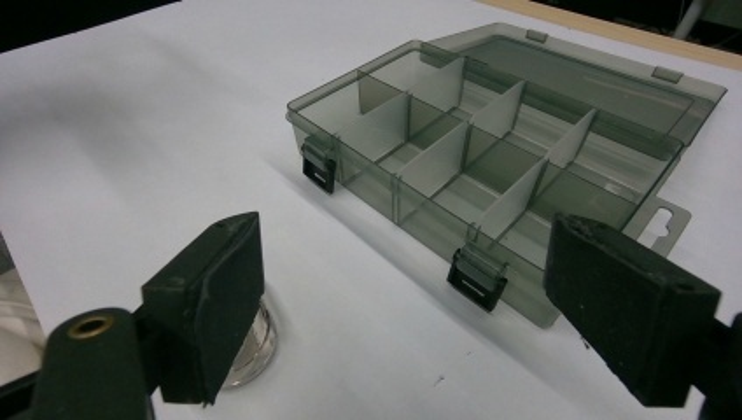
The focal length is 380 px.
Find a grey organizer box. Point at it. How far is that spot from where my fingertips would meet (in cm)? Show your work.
Where the fingertips would meet: at (400, 231), depth ~ 11.2 cm
Grey organizer box: at (497, 156), depth ~ 22.5 cm
Forward = object depth - fingertip depth = 22.5 - 11.2 = 11.3 cm
Right of the fingertips ~ 6.7 cm
Down from the fingertips ~ -3.8 cm
Total distance = sqrt(forward**2 + right**2 + down**2) = sqrt(11.3**2 + 6.7**2 + (-3.8)**2) = 13.7 cm
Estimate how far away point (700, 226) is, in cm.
22.1
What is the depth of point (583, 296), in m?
0.07
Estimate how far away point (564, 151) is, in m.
0.23
